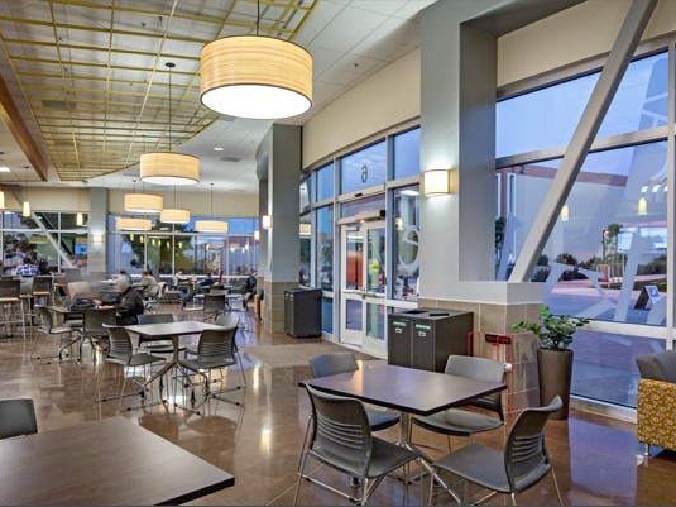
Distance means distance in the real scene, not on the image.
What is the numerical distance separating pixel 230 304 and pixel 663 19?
13355mm

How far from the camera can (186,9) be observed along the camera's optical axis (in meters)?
5.98

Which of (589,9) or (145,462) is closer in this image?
(145,462)

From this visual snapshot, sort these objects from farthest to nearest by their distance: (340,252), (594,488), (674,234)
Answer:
(340,252)
(674,234)
(594,488)

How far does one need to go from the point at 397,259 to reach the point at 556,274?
2.69 m

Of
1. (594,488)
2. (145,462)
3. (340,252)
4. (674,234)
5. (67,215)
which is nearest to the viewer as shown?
(145,462)

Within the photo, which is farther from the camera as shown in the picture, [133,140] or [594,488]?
[133,140]

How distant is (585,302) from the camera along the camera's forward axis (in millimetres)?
5583

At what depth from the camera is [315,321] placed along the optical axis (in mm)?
10267

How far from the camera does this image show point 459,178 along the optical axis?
5786 millimetres

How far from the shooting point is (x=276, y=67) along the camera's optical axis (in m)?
3.25

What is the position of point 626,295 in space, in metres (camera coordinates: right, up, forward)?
(3.00, -0.43, 5.21)

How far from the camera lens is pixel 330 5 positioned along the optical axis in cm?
597

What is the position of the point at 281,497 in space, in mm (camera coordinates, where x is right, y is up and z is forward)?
(-379, -1620, 3283)

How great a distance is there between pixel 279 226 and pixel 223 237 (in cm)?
1054

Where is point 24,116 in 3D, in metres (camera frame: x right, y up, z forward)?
(-6.42, 2.79, 10.03)

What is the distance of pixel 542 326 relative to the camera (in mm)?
5374

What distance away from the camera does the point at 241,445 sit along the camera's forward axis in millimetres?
4237

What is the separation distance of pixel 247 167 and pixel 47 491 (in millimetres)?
14059

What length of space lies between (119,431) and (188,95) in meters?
7.35

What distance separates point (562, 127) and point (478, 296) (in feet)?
7.35

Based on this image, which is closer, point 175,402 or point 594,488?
point 594,488

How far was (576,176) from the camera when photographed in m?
5.12
